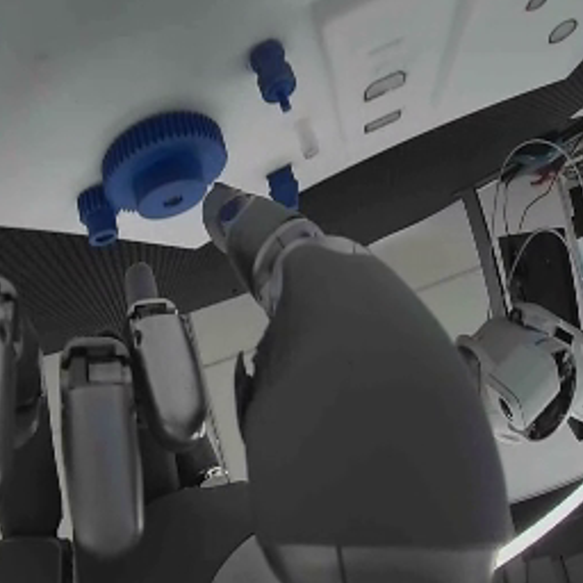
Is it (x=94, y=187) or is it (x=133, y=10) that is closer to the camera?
(x=133, y=10)

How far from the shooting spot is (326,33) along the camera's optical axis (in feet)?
0.35

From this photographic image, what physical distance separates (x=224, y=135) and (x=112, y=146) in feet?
0.19

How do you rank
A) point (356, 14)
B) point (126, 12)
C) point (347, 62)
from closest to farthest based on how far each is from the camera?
point (126, 12)
point (356, 14)
point (347, 62)

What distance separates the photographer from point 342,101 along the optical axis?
0.16m

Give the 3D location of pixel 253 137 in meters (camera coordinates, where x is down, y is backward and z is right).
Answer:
(-0.070, -0.166, -0.019)

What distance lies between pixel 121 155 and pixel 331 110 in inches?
4.46

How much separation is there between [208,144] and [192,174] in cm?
1.3

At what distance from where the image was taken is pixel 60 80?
7.0 cm

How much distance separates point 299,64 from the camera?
0.399 feet

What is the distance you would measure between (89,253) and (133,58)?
184mm

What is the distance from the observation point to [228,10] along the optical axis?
0.08 m

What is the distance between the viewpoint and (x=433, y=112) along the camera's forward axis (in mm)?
205

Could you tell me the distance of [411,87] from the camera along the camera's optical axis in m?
0.16

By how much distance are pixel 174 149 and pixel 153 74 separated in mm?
34

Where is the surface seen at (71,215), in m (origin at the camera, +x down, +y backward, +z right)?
(-0.037, -0.144, -0.124)

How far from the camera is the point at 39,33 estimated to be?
5.2 cm

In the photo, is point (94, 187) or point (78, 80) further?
point (94, 187)

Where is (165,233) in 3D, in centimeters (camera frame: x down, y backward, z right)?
(-4.0, -24.1, -10.4)

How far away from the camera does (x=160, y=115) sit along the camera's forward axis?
113 mm

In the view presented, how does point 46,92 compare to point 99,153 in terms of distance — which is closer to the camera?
point 46,92

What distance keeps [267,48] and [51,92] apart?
78mm

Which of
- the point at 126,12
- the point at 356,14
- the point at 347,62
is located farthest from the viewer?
the point at 347,62
